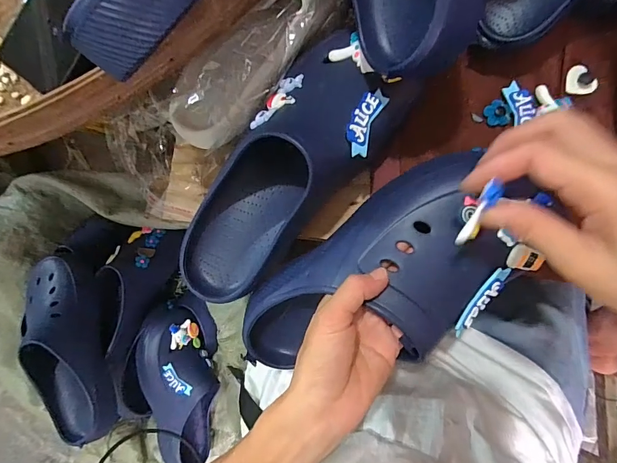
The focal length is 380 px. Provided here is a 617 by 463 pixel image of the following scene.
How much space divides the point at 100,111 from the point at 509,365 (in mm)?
513

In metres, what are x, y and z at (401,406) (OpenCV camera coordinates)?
(0.092, 0.173, 0.380)

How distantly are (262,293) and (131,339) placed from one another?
495 millimetres

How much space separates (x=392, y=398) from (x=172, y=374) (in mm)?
431

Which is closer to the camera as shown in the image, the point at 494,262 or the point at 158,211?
the point at 494,262

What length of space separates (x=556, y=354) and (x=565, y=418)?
0.232ft

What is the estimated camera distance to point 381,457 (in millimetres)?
309

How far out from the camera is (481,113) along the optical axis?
37.9cm

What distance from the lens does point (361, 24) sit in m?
0.30

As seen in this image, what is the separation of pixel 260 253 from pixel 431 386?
22.8 cm

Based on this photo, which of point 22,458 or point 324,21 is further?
point 22,458

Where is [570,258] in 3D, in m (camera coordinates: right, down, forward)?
(0.140, 0.014, 0.205)

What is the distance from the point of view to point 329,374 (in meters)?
0.25

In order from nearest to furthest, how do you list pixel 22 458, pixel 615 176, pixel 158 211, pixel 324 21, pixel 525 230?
pixel 615 176, pixel 525 230, pixel 324 21, pixel 158 211, pixel 22 458

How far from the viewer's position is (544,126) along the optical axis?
0.696ft

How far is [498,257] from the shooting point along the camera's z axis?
0.969 feet

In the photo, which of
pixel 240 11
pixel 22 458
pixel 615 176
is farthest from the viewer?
pixel 22 458

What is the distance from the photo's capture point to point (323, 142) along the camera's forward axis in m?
0.37

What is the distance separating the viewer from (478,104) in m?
0.38

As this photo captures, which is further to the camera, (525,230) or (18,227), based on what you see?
(18,227)

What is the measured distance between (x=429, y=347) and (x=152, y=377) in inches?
21.41

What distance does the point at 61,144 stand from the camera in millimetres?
1156

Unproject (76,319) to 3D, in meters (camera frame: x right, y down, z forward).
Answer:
(-0.389, 0.147, 0.644)
